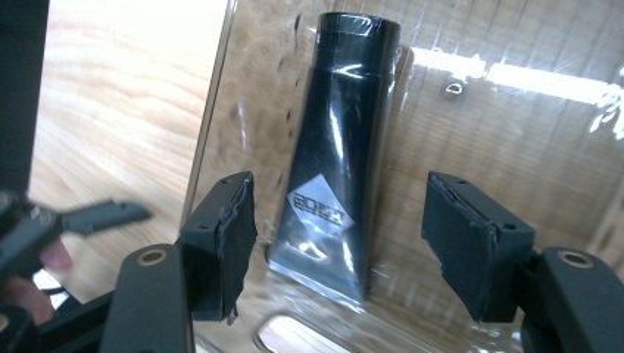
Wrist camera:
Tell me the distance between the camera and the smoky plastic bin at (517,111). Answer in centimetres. Depth: 14.2 centimetres.
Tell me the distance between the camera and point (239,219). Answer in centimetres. It's 8.2 centimetres away.
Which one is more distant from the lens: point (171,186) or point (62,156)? Point (62,156) lies farther out.
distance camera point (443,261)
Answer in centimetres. About 9.2 centimetres.
